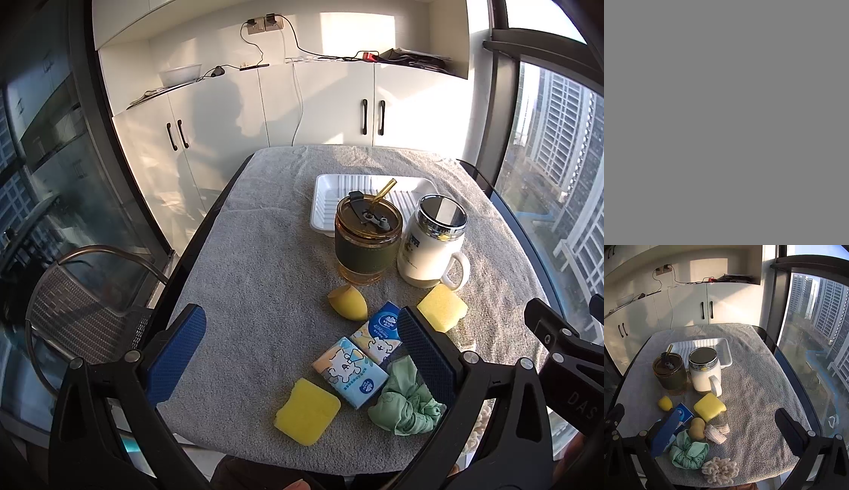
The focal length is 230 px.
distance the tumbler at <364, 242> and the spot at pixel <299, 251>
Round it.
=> 15 cm
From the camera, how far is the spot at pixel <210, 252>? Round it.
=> 41 cm
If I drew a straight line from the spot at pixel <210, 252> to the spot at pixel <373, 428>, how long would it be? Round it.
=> 38 cm
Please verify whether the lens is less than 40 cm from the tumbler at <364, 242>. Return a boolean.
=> True
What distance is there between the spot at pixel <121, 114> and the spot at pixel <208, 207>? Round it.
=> 66 cm
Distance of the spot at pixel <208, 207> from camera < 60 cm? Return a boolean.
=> False
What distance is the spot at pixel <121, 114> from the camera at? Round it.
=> 71 cm
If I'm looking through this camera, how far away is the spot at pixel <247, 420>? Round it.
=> 21 cm
